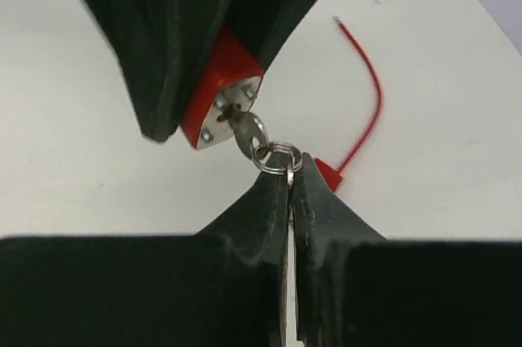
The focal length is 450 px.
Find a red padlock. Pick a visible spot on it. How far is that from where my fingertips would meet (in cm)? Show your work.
Where the fingertips would meet: pixel (292, 163), depth ≈ 14.9 cm
Red padlock: pixel (230, 79), depth ≈ 12.1 cm
Forward = object depth - fingertip depth = 12.1 - 14.9 = -2.8 cm
Right of the fingertips ≈ -1.7 cm
Down from the fingertips ≈ -2.6 cm
Distance = √(forward² + right² + down²) = √((-2.8)² + (-1.7)² + (-2.6)²) = 4.2 cm
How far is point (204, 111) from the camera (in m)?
0.125
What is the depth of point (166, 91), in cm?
12.1
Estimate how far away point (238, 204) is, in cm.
9.8
